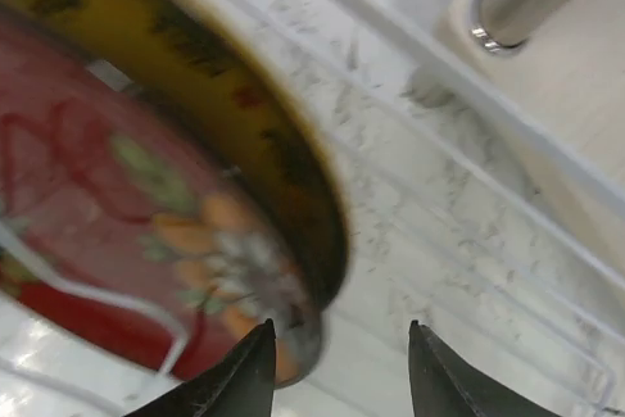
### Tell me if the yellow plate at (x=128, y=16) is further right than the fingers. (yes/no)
no

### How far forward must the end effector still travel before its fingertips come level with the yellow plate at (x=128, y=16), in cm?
2.8cm

